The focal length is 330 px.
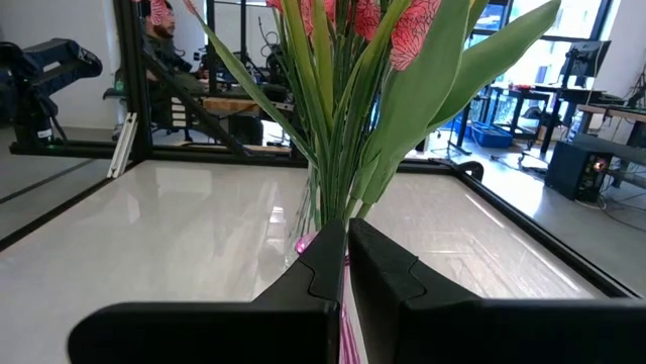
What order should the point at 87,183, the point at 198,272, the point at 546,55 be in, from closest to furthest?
1. the point at 198,272
2. the point at 87,183
3. the point at 546,55

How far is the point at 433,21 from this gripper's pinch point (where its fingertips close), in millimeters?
85

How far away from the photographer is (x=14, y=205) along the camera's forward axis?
21.22 inches

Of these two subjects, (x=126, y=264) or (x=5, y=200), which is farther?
(x=5, y=200)

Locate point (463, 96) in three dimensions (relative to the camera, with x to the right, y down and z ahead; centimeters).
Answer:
(6.1, -3.7, 14.2)

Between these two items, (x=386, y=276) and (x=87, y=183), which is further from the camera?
(x=87, y=183)

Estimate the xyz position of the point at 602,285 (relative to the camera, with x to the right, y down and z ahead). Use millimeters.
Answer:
(355, 132, 412)

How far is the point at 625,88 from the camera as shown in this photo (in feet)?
11.59

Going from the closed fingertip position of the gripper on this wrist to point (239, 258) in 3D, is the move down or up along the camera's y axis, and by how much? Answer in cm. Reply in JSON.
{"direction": "down", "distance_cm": 8.1}

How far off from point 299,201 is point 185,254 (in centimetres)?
22.8

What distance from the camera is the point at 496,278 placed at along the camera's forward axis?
16.53 inches

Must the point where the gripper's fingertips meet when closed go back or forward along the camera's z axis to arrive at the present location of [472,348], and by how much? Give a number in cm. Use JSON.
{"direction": "back", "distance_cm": 7.0}

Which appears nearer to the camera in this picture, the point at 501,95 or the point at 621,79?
the point at 621,79

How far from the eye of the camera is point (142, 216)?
50.8cm

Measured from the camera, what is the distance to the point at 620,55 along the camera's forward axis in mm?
3502

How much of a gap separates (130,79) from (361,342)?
0.71m

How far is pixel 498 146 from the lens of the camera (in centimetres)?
483.2

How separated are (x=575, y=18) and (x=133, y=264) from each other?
5.13 meters

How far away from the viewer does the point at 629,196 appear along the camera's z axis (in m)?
3.30

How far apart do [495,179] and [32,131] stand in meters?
3.79

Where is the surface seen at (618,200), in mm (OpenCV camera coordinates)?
(2914, 188, 3192)

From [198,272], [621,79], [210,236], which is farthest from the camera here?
[621,79]

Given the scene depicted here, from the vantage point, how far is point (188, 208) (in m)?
0.54

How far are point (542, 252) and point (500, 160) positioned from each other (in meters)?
4.28

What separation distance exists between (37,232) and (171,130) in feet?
1.47

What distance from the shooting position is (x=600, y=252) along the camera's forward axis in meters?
2.27

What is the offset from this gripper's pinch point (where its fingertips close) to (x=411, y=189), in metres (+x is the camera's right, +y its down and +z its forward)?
(0.175, -0.002, 0.581)
